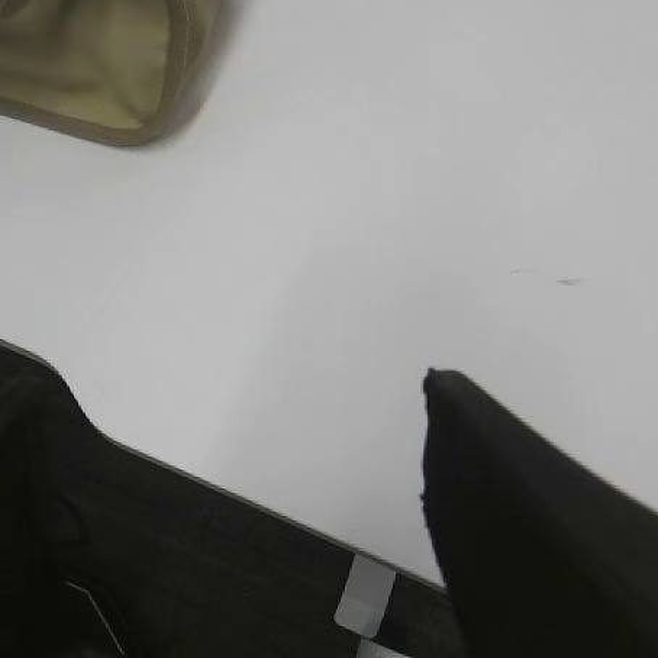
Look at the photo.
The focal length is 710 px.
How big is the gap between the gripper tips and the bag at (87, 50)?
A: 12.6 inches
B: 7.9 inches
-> A
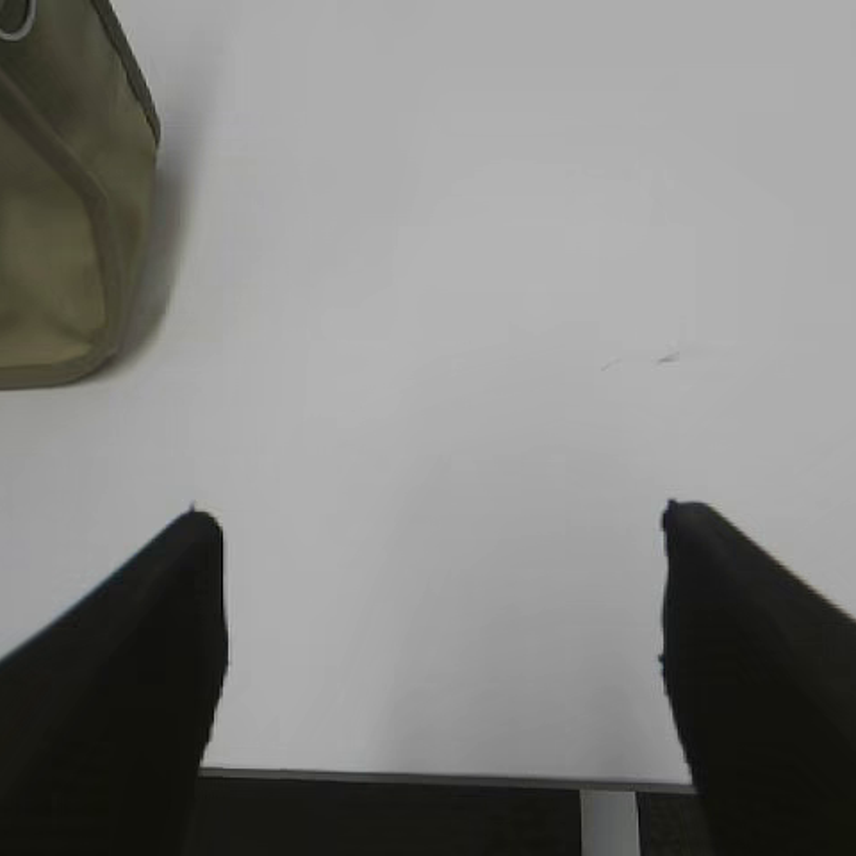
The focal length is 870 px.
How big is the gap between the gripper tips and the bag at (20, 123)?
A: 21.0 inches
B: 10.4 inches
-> B
